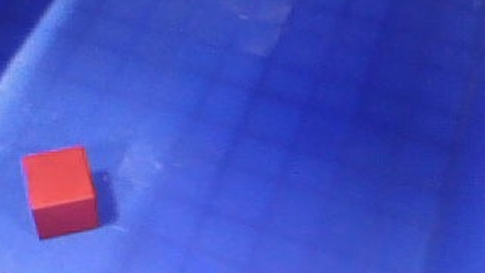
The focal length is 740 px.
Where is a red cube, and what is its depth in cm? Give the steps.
Position in the image: (62, 197)
Endpoints: (54, 152), (68, 233)
Span in the image = √((68 - 54)² + (233 - 152)²) = 82 px
Physical span ≈ 4.6 cm
Depth = focal length × physical span / span in the image = 740 × 4.6 / 82 = 41.5 cm
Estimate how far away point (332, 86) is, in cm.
48.5
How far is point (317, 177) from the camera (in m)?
0.445
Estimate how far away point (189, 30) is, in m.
0.513
